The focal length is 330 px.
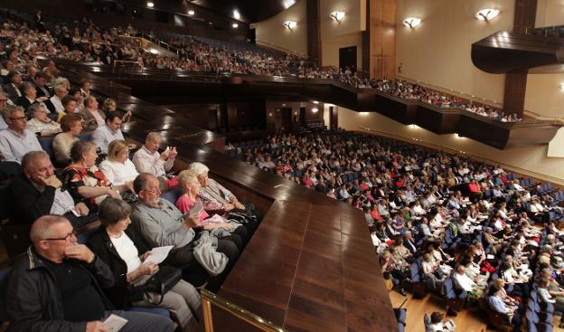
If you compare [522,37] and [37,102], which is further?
[522,37]

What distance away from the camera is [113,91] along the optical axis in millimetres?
5125

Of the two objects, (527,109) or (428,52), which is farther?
(428,52)

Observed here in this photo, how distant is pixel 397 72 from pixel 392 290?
1039 centimetres

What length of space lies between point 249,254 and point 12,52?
16.9 feet

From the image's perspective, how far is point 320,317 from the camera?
50.7 inches

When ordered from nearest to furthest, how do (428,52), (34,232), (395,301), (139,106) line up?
(34,232) < (395,301) < (139,106) < (428,52)

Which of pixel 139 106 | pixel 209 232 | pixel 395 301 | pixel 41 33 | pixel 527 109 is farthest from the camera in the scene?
pixel 527 109

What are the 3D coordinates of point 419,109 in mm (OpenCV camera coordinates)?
(4023, -1635, 9531)

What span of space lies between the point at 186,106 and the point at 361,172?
6.45 m

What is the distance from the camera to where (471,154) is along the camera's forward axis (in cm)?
990

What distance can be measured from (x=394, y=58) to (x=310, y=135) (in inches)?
182

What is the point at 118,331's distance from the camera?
1179mm

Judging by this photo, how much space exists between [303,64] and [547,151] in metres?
8.19

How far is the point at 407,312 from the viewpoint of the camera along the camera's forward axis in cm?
371

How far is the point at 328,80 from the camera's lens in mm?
10617

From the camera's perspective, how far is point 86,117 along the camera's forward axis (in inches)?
120

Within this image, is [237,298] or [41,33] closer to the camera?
[237,298]

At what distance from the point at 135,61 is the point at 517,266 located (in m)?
8.15

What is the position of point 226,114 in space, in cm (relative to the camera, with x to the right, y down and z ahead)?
(-199, -184, 1170)

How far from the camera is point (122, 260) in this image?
135 cm

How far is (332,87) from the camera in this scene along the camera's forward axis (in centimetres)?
1078

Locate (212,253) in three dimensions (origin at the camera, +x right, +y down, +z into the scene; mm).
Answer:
(-320, 406, 1511)
